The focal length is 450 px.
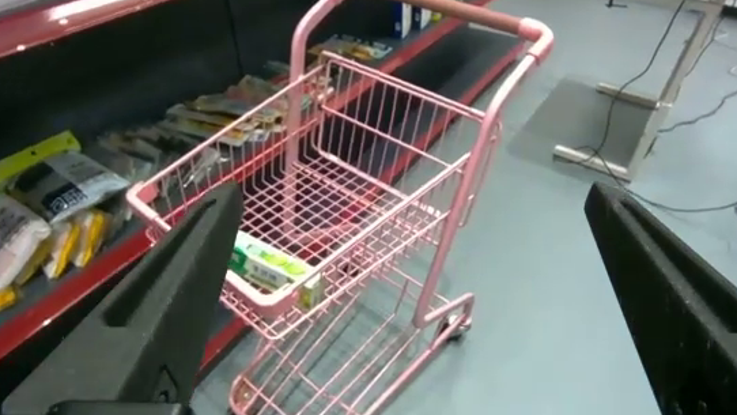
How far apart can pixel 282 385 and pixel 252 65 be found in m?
0.924

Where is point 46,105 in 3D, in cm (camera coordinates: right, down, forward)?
(-66.9, -21.2, 93.2)

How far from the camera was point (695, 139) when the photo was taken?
200.5cm

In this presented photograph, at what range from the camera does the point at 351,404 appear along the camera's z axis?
1111 mm

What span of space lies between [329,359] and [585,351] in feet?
2.367

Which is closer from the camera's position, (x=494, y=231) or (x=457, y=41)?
(x=494, y=231)

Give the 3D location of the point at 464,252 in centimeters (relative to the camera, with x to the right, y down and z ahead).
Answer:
(31.6, 15.3, 147.3)

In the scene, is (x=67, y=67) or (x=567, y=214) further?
(x=567, y=214)

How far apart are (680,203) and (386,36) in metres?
1.279

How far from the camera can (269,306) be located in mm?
512

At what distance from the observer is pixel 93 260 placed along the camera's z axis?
843 millimetres

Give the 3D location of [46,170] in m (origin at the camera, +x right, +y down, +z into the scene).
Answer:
(-0.619, -0.070, 0.860)

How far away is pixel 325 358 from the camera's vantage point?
47.55 inches

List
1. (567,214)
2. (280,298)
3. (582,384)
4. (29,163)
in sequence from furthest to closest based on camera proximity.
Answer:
(567,214) > (582,384) > (29,163) > (280,298)

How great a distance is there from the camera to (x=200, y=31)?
1164mm

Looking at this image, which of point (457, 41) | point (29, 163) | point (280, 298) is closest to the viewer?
point (280, 298)

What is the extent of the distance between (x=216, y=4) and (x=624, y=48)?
243.2cm

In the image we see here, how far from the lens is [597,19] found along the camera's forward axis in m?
2.879

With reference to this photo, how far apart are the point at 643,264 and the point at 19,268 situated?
969 mm

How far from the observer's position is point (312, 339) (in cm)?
124.3

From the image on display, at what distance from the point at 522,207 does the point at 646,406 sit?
2.412 ft

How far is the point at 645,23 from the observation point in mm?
2885

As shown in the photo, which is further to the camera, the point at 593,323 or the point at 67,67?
the point at 593,323
